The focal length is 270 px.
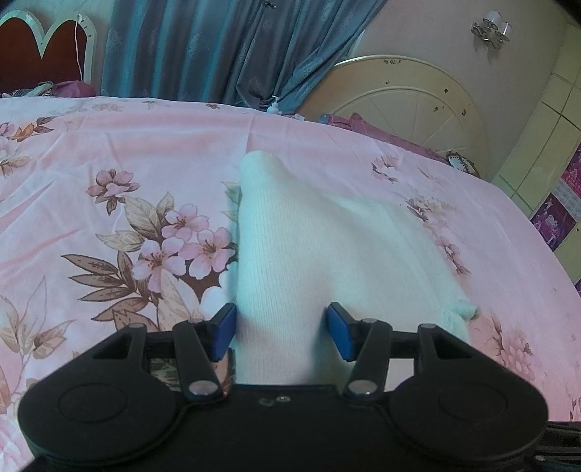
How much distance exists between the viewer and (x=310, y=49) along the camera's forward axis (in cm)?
118.2

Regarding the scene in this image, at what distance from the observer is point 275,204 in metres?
0.183

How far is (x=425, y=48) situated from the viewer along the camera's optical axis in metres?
1.177

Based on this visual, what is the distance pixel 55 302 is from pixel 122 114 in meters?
0.295

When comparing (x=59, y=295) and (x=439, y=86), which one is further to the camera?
(x=439, y=86)

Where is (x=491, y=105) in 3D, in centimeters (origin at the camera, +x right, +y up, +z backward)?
(167.8, 114.3, -146.8)

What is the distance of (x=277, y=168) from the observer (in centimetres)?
21.8

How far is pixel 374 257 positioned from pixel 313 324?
82 mm

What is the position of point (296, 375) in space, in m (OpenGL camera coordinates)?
(0.006, -0.066, -0.128)

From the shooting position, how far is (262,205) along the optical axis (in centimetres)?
18.2

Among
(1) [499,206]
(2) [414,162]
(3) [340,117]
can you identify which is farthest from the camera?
(3) [340,117]

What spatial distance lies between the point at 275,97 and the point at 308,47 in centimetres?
35.2

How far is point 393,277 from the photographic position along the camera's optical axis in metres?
0.192

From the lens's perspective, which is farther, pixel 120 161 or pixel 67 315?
pixel 120 161

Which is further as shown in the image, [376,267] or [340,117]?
[340,117]

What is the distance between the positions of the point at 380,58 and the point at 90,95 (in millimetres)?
1679

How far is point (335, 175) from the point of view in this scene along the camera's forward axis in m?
0.353

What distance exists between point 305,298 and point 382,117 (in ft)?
5.709

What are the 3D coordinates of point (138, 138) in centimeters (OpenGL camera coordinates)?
(-17.2, 12.8, -26.8)

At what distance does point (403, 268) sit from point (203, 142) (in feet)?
0.862

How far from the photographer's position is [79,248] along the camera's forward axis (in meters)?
0.157

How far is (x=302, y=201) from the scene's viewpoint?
0.194m

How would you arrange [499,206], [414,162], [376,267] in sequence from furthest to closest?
[499,206] → [414,162] → [376,267]
